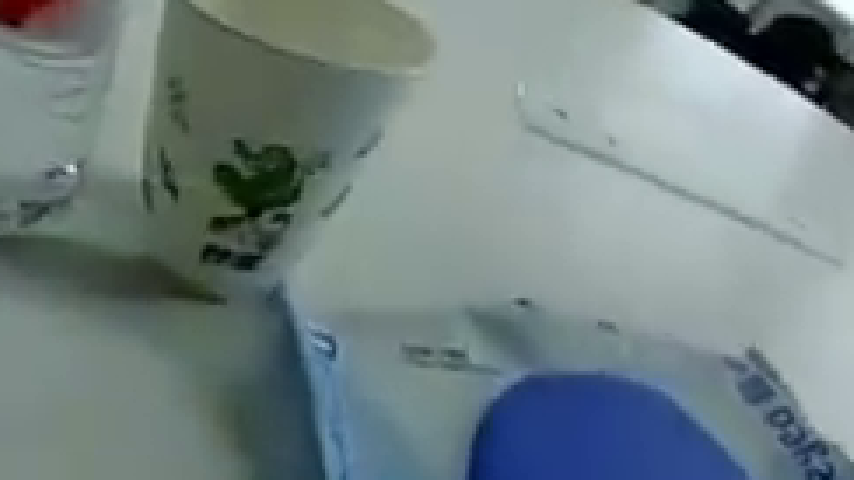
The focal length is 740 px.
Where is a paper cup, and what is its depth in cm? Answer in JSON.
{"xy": [285, 61], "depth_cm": 15.6}
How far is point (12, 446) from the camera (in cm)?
14.4
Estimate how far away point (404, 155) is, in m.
0.321
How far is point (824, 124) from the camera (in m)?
0.958
